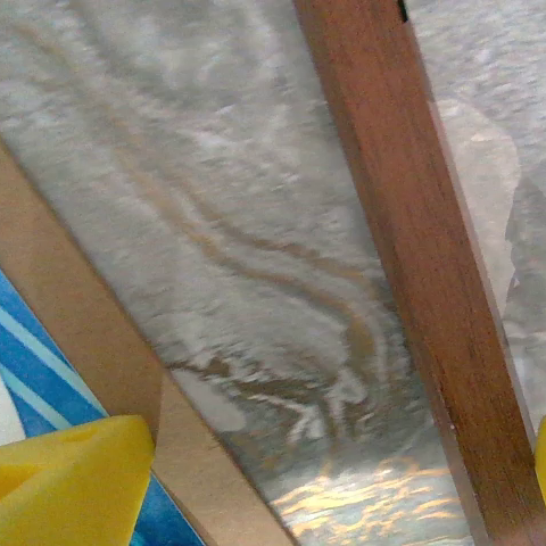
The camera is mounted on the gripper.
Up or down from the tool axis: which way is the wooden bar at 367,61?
Move up.
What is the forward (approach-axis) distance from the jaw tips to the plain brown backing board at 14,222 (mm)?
About 14 millimetres along the axis.
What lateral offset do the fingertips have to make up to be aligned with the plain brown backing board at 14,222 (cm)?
That's 6.5 centimetres left.
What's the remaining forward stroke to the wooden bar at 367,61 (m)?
The wooden bar at 367,61 is 0.025 metres ahead.
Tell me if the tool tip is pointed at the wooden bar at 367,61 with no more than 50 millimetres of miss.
No.
